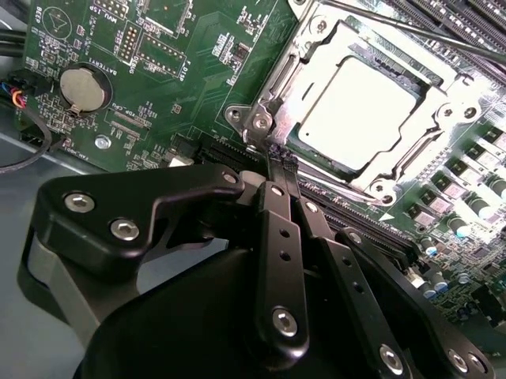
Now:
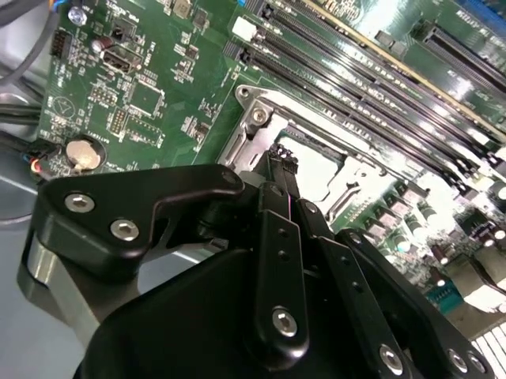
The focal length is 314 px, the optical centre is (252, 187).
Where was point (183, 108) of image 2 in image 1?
[216, 21]
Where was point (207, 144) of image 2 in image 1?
[245, 75]
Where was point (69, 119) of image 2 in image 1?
[64, 41]
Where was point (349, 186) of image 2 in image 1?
[426, 130]
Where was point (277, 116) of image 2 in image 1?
[343, 27]
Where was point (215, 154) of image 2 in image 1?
[255, 88]
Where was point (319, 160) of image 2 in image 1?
[392, 92]
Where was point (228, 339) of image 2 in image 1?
on the gripper
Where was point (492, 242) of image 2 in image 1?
out of view
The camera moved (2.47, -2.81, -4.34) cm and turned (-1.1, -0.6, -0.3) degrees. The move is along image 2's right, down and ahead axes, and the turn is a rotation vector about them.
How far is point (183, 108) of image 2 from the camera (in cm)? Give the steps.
Same point in image 1: (216, 21)
Lens distortion: small
With the camera's turn undone = (216, 21) rotated by (1.1, 0.6, 0.3) degrees = (220, 13)
Parallax in y = 13 - 108 = -95 px
Pixels from centre = 13 - 187 = -174 px
Depth = (focal length * move down - pixels from centre * move ahead) / parallax = (314 * (-2.81) - (-174) * (-4.34)) / (-95) = (-882.34 - 755.16) / (-95) = -1637.5 / (-95) = 17.2 cm
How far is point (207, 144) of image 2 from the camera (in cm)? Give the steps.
Same point in image 1: (245, 75)
Lens distortion: small
With the camera's turn undone = (245, 75) rotated by (1.1, 0.6, 0.3) degrees = (249, 68)
Parallax in y = 68 - 144 = -76 px
Pixels from centre = 68 - 187 = -119 px
Depth = (focal length * move down - pixels from centre * move ahead) / parallax = (314 * (-2.81) - (-119) * (-4.34)) / (-76) = (-882.34 - 516.46) / (-76) = -1398.8 / (-76) = 18.4 cm
